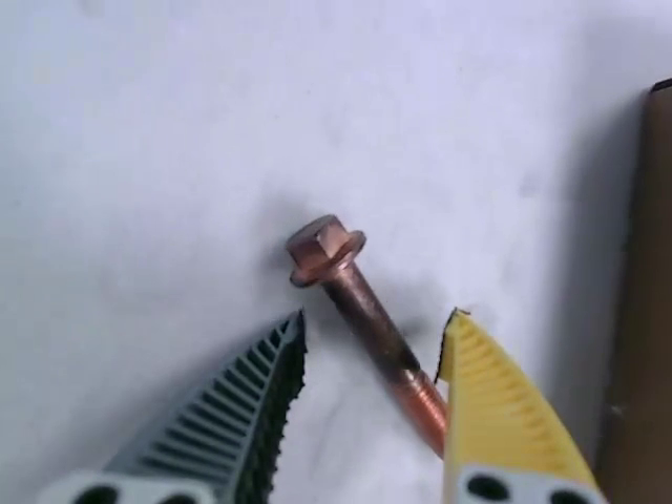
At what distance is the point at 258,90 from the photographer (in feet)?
0.380

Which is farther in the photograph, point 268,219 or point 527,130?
point 527,130

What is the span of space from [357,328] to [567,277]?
7.3 cm

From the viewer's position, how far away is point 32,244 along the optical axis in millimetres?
102

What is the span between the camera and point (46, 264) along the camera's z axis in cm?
10.2

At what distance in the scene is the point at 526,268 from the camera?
14.2cm

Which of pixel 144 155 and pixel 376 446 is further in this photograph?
pixel 376 446

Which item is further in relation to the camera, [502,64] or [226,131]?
[502,64]

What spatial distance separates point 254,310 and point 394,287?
3.8cm

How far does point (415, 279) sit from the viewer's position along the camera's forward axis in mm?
131

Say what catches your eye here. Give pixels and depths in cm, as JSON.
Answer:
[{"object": "table", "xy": [158, 126], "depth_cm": 10.8}]

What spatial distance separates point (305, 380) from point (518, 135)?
9.2cm

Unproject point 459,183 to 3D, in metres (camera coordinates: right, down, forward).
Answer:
(0.034, -0.019, 0.134)

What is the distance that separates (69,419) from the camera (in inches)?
4.11

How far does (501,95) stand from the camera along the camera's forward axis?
137mm

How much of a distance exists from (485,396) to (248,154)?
0.076m

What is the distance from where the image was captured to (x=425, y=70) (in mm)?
130

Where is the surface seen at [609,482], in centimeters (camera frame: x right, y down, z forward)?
(8.5, 7.3, 14.9)
